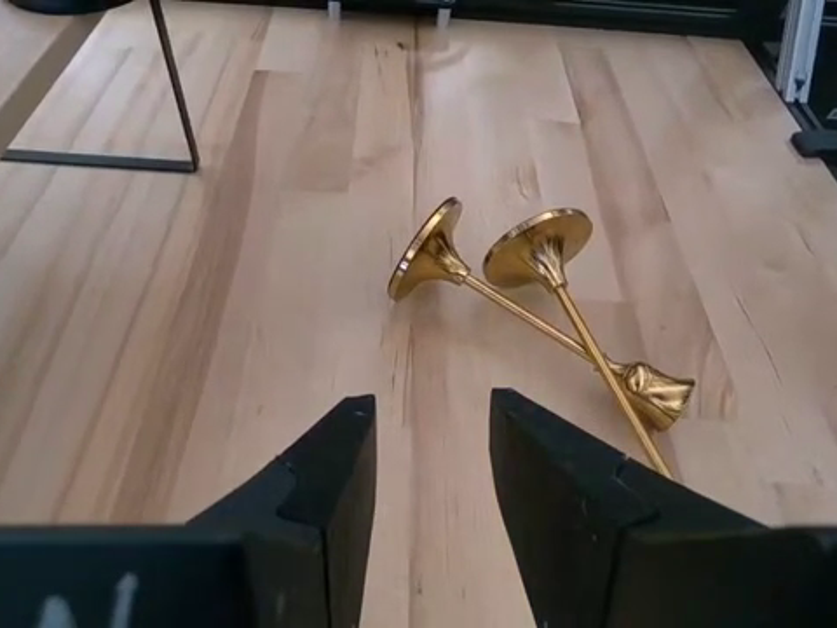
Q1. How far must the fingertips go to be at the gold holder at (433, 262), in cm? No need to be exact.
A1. 20

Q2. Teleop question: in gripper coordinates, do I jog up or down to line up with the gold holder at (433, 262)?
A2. down

